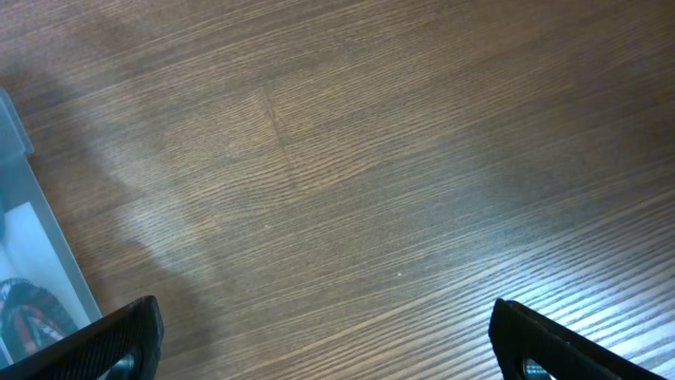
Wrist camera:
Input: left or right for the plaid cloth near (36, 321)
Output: Left
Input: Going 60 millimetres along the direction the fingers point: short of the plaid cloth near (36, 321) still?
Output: Yes
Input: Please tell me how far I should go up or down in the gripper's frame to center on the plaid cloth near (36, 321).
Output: Down: 114 millimetres
